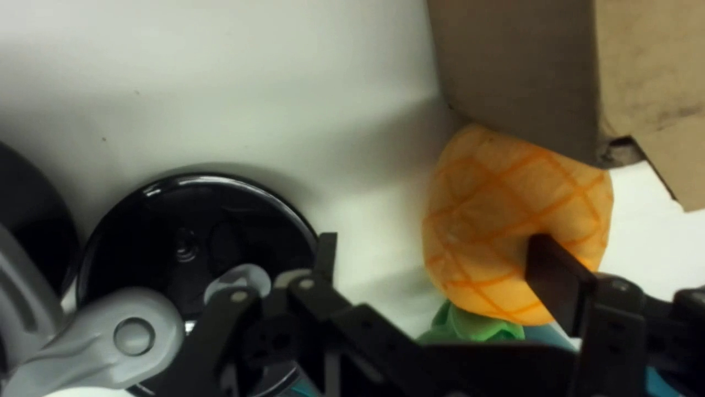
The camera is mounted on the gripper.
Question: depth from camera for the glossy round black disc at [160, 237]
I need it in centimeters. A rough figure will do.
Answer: 18 centimeters

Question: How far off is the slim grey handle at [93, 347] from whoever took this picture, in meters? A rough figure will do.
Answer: 0.18 meters

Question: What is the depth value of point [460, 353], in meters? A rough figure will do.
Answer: 0.09 meters

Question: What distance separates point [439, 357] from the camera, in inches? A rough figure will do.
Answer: 3 inches

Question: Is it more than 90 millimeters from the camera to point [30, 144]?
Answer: yes

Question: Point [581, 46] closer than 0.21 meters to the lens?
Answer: yes

